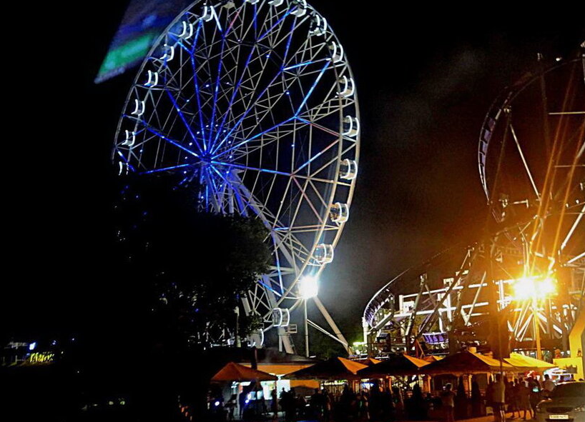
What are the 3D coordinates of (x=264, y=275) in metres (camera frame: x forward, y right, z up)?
(36.60, -1.36, -3.21)

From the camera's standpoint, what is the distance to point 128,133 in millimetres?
33068

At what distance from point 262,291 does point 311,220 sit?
28.7 ft

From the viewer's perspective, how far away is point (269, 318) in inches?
1532

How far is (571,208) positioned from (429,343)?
46.1ft

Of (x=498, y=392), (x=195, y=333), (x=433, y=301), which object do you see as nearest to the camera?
(x=195, y=333)

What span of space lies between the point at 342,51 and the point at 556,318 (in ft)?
104

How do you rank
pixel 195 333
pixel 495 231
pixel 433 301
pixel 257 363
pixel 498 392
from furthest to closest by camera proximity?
1. pixel 433 301
2. pixel 495 231
3. pixel 257 363
4. pixel 498 392
5. pixel 195 333

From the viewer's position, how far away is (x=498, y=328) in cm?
2447

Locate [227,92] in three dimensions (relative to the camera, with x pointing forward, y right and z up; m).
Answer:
(33.68, -2.91, 5.33)

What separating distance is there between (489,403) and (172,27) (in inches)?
812

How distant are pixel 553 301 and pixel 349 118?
78.9 feet

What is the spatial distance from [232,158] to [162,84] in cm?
468

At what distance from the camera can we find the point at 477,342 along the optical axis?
37395 millimetres

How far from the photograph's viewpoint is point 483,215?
5071 centimetres

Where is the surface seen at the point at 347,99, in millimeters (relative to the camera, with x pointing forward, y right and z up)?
(33907, 2520, 5064)

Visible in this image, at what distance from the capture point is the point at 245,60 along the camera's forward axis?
3441 cm

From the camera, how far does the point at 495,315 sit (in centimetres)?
2825

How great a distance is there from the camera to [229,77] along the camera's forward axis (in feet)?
112

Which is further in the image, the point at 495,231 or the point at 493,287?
the point at 495,231

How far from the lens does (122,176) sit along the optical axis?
18.2 metres

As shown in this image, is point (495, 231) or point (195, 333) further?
point (495, 231)

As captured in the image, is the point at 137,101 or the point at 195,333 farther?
the point at 137,101
